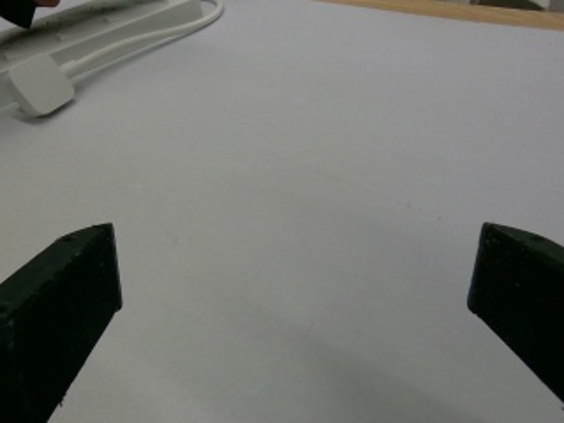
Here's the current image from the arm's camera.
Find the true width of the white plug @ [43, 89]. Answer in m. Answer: 0.037 metres.
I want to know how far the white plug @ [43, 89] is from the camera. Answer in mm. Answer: 271 millimetres.
